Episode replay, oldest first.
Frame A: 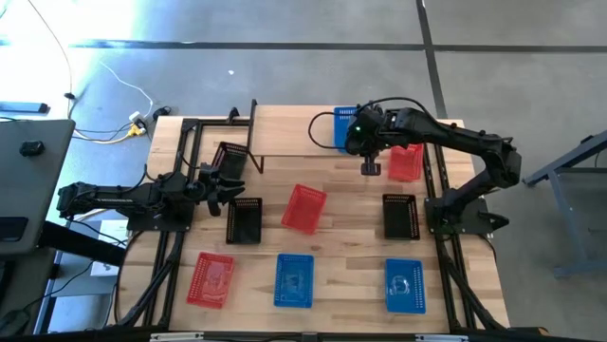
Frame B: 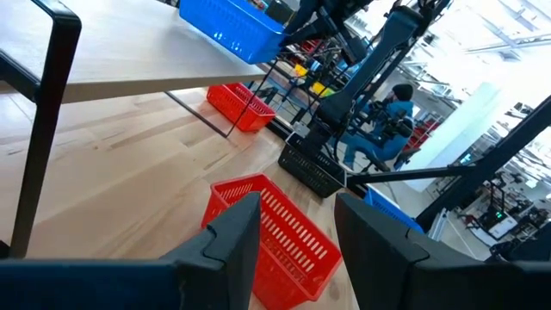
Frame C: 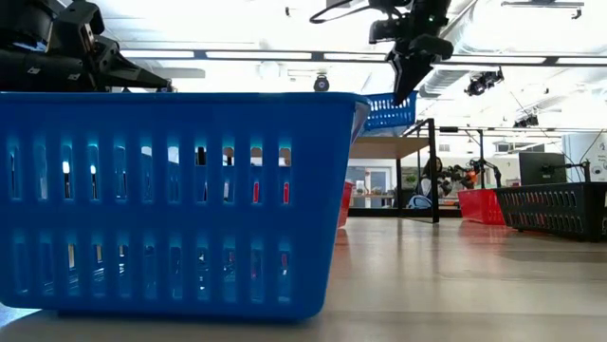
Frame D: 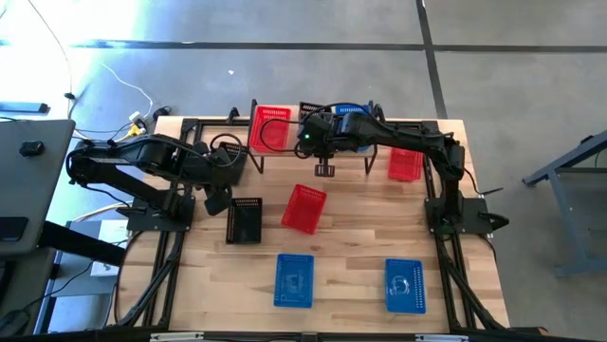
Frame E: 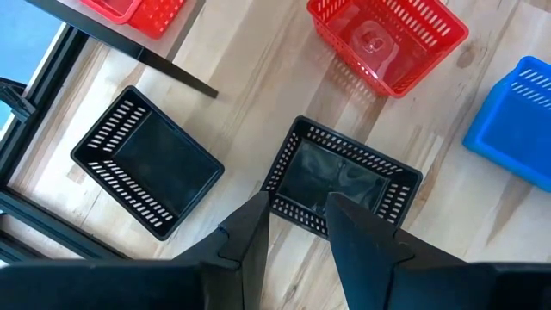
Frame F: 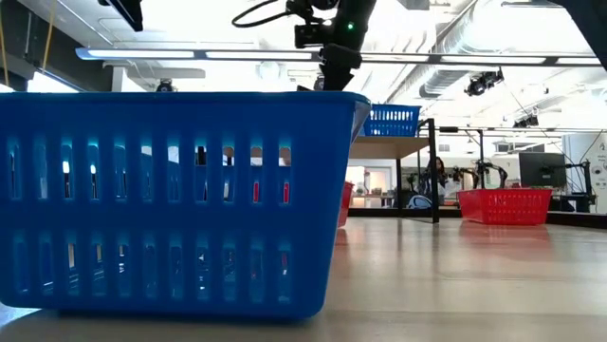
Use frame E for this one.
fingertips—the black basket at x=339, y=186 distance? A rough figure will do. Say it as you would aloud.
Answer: Two hundred sixty-six millimetres.
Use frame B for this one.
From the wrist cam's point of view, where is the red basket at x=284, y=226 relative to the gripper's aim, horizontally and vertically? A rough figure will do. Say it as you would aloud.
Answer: Left one millimetre, down one hundred fifty-nine millimetres.
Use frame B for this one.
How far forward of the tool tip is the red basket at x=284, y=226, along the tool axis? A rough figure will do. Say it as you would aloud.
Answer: Two hundred twenty-five millimetres.
